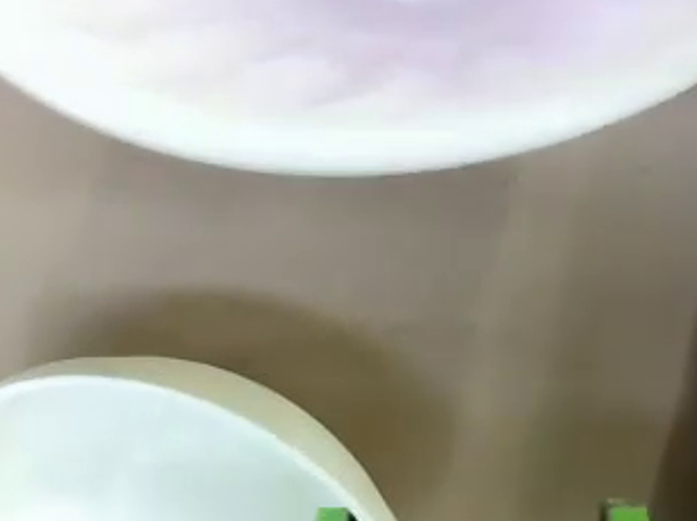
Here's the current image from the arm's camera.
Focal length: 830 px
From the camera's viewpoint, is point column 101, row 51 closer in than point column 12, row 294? Yes
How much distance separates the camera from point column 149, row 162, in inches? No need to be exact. Its depth is about 7 inches.
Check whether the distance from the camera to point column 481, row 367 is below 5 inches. No
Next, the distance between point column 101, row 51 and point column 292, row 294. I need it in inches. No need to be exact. Approximately 4 inches.
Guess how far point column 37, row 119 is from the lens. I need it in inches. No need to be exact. It's about 7 inches away.
